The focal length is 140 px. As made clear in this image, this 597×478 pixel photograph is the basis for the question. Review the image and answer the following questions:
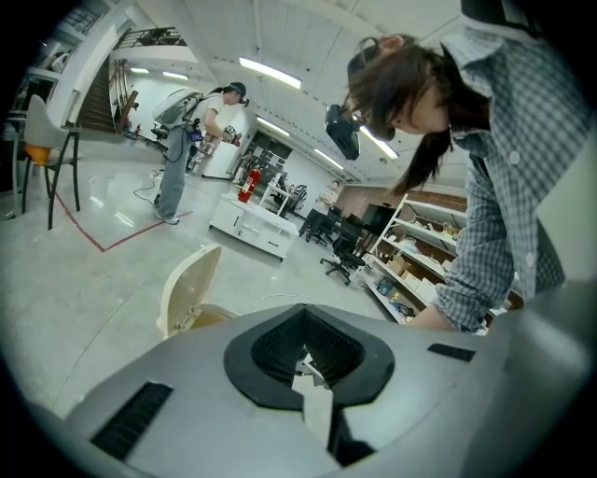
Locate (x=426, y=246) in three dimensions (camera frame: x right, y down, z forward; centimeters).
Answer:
(230.9, 15.8, 210.3)

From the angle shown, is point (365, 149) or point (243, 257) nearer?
point (243, 257)

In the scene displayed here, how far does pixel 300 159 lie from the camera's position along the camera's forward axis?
5.00 meters

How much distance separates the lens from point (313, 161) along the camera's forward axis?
5.10 m

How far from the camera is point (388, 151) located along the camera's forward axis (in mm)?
2189

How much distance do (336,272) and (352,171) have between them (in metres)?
3.94

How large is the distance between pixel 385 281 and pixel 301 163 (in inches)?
190.59

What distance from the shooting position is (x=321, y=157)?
490.2 cm

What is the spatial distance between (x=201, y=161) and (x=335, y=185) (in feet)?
12.16

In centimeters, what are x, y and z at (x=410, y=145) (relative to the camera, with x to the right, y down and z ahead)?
(211.0, -179.8, 202.5)

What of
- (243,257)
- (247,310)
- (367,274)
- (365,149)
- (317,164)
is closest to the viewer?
(247,310)

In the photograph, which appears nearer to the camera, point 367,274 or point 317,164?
point 367,274

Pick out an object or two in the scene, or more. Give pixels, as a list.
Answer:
- raised lid (192,286)

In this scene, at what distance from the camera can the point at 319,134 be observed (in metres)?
3.79

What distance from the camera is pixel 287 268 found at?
5.630 feet

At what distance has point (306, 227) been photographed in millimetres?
3603

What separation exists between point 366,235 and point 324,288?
96.07 inches

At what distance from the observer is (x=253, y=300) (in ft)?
3.22
